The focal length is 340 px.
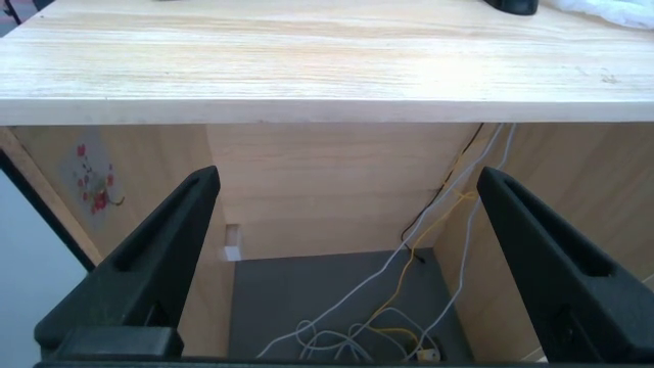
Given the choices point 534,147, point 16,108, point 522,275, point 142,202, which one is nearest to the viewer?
point 522,275

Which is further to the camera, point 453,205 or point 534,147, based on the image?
point 453,205

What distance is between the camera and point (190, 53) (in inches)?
9.56

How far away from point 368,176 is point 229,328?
61.1 centimetres

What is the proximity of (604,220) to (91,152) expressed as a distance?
2.603ft

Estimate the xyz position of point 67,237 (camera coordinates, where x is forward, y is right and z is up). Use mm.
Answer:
(284, -218, -39)

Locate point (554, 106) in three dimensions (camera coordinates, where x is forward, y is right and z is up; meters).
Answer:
(0.244, 0.169, 0.063)

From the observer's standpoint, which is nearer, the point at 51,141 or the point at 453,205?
the point at 51,141

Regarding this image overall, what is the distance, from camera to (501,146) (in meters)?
0.850

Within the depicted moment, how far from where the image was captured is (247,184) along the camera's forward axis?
2.923 ft

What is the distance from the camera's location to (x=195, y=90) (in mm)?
212

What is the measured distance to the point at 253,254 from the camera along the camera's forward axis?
1129 mm

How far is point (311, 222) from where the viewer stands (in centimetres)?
104.3

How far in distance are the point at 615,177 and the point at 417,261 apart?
68.7 centimetres

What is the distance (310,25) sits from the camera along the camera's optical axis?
0.975 feet

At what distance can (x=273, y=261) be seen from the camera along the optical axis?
1144mm

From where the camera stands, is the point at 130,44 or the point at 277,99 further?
the point at 130,44

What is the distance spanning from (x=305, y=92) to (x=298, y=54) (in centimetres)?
5.4

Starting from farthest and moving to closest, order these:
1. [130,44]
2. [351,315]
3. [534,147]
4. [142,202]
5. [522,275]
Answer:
[351,315], [534,147], [142,202], [130,44], [522,275]

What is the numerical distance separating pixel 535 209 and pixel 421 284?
111.0 cm

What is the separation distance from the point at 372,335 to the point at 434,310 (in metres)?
0.230

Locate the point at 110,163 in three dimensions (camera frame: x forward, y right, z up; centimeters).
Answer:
(33.8, -21.6, 2.9)

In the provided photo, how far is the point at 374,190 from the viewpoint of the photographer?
977 millimetres
